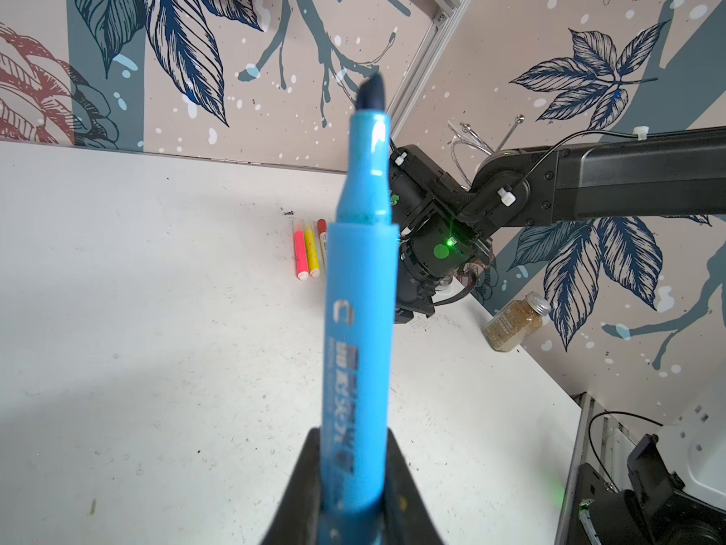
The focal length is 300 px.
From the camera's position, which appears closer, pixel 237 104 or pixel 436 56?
pixel 237 104

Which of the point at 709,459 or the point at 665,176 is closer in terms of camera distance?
the point at 665,176

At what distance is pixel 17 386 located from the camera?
214mm

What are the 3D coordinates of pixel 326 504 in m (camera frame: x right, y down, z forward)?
(-0.008, 0.045, 0.064)

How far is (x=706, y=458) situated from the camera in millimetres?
294

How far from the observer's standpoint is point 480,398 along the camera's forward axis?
0.478 metres

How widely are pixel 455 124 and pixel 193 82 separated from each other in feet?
1.836

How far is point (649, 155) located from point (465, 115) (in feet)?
1.806

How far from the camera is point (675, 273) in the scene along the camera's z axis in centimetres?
54.5

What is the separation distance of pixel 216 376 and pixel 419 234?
0.244m

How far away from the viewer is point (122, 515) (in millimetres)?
201

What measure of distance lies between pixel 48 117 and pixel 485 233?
0.574 meters

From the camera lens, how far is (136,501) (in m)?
0.209

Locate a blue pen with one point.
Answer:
[360,293]

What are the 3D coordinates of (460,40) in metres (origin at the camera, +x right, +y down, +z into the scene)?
(0.220, -0.495, 0.700)

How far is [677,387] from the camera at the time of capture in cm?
57.4

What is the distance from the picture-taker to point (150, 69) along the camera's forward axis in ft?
1.425

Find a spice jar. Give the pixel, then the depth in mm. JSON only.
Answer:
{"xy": [515, 326], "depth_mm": 566}
